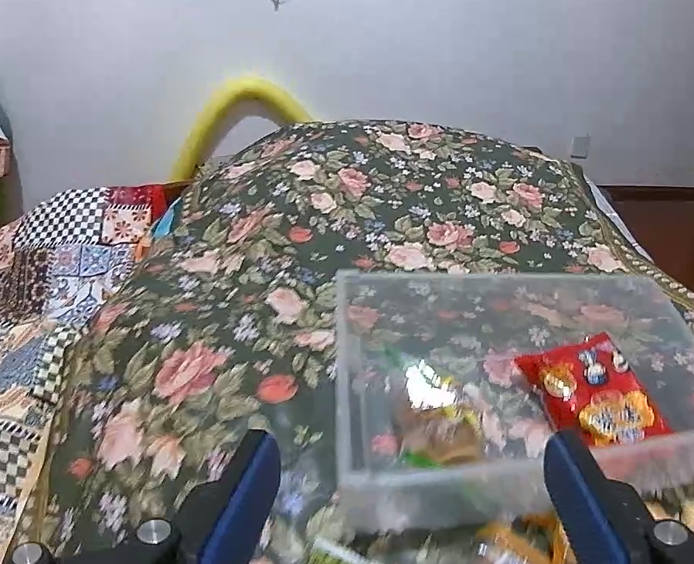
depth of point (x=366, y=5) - 131 cm
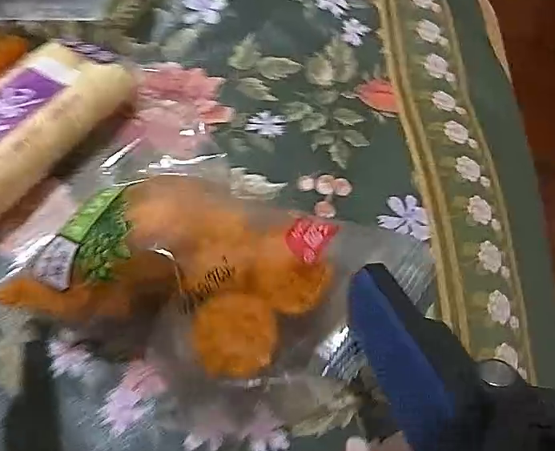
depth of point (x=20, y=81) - 15 cm
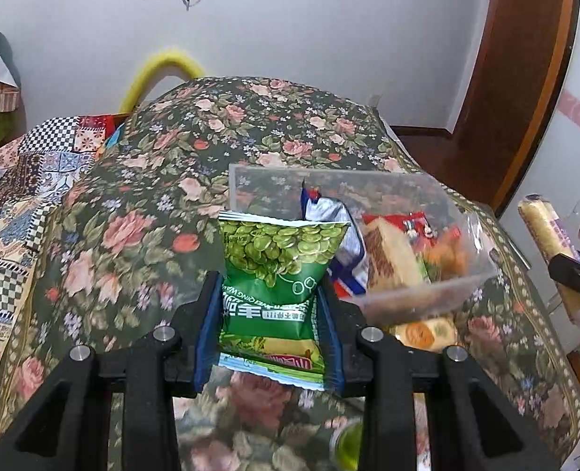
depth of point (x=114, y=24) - 90 cm
